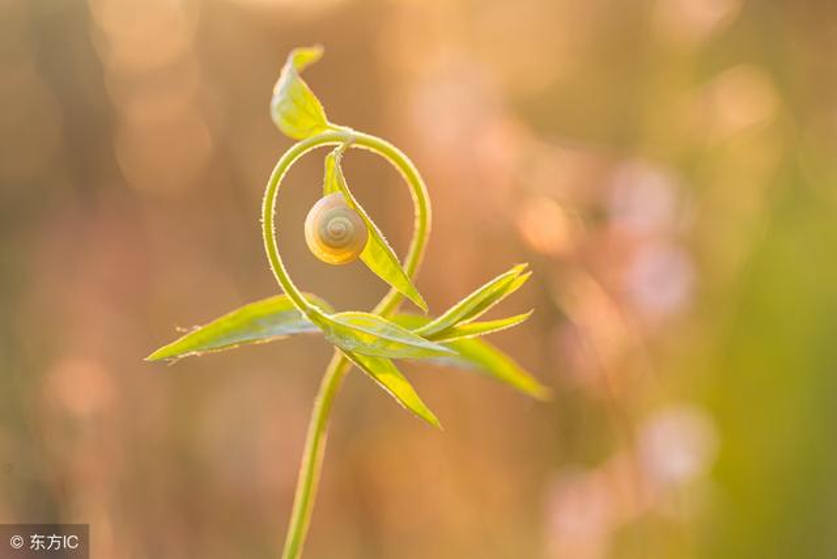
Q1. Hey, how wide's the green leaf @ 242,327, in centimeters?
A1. 0.5 centimeters

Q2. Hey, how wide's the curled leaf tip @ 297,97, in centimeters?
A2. 0.6 centimeters

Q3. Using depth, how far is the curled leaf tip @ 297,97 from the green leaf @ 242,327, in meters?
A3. 0.034 meters

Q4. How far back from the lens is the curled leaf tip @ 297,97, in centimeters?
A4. 22.4 centimeters

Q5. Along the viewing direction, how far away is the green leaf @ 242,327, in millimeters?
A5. 231 millimeters

